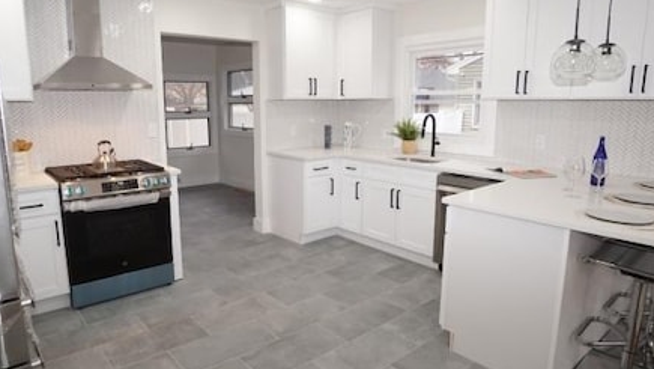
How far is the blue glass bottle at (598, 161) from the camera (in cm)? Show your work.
Opposite edges: (602, 135), (596, 187)
Real size ≈ 32.7 cm
Size in the image = √((602 - 596)² + (187 - 135)²) = 52 px
Focal length ≈ 450 px
Depth = focal length · real size / size in the image = 450 · 32.7 / 52 = 283.0 cm
